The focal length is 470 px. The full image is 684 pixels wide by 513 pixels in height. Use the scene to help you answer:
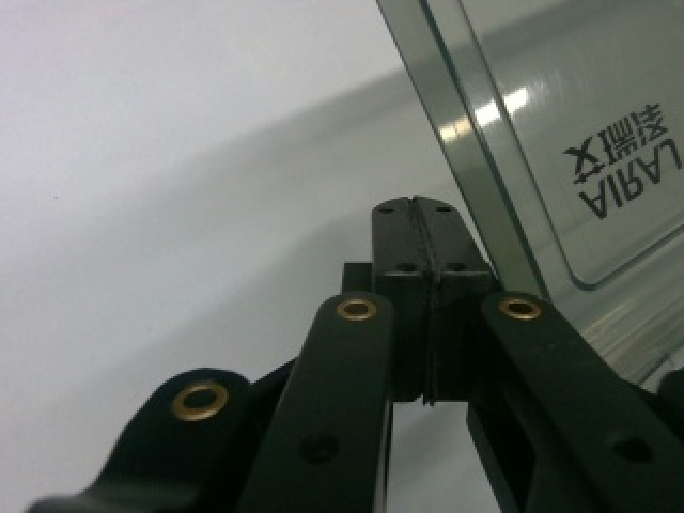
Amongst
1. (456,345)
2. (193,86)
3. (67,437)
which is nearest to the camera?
(456,345)

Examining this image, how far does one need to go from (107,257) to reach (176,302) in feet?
0.066

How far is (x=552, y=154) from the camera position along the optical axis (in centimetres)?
12.2

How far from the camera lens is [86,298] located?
111 millimetres

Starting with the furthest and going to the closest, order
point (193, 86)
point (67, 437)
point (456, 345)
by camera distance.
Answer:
point (193, 86) → point (67, 437) → point (456, 345)

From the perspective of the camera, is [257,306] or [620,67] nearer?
[257,306]

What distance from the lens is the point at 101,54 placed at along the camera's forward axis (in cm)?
13.4

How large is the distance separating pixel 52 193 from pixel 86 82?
3.4 centimetres

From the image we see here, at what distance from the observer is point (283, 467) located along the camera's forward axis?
1.94 inches

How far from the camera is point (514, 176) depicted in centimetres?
11.7

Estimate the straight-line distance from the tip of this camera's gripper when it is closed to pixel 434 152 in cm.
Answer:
3.1

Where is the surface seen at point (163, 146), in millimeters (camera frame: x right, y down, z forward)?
(-47, -29, 125)

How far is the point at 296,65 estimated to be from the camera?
13.7cm

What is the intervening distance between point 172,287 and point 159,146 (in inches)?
1.54

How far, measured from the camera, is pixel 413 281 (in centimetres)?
7.9

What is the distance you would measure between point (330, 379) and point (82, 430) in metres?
0.069

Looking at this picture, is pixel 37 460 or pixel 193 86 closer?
pixel 37 460

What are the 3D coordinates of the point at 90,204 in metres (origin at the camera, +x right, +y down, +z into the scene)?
(-0.061, -0.013, 0.119)

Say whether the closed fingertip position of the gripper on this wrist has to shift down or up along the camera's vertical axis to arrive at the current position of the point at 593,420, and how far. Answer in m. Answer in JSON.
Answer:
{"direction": "down", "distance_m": 0.017}

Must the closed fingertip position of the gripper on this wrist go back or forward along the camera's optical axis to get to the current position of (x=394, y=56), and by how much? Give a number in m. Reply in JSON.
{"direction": "forward", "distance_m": 0.027}

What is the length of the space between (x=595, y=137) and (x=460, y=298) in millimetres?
82

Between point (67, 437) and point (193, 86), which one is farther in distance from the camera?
point (193, 86)

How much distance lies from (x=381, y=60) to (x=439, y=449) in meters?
0.109

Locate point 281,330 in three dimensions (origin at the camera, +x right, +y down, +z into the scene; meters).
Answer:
(-0.014, 0.017, 0.111)

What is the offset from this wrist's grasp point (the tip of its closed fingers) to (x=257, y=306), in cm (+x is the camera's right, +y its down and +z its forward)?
(-3.9, 1.0, 0.2)

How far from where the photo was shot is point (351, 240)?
119mm

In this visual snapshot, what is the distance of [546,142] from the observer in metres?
0.123
